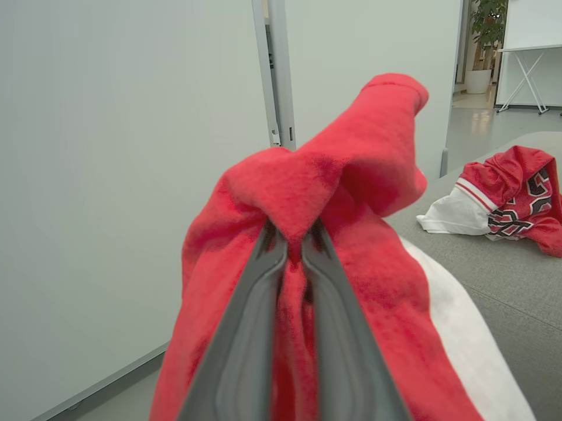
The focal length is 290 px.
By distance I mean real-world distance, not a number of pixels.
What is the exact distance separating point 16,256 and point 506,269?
74.8 cm

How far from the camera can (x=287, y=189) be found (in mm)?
86

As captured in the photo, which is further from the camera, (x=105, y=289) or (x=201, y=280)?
(x=105, y=289)

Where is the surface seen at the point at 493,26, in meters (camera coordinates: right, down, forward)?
(2.892, -2.511, 3.639)

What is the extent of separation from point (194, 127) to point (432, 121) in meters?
1.051

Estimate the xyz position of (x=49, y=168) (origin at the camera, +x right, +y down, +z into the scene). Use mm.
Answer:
(-375, -68, 455)

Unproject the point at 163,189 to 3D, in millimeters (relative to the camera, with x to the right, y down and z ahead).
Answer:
(-238, -42, 581)

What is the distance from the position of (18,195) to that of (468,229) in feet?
2.314

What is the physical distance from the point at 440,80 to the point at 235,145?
1002 mm

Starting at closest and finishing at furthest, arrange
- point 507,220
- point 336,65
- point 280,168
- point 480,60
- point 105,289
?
point 280,168
point 507,220
point 105,289
point 336,65
point 480,60

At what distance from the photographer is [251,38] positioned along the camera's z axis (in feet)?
2.014

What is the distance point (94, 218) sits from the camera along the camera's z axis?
51.6 centimetres

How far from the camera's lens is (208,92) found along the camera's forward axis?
58.6 centimetres

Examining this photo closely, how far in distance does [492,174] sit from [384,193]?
1.333 ft

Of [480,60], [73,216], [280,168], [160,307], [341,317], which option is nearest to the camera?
[341,317]

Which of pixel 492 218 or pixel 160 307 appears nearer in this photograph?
pixel 492 218

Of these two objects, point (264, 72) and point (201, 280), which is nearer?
point (201, 280)

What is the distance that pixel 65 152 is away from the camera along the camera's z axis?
46.3 cm

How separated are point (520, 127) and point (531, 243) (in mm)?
3157

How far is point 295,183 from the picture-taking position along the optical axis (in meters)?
0.085

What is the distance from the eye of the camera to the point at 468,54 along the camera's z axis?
404.3 centimetres

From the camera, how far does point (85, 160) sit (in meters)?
0.484

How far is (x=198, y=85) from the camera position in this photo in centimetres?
57.1
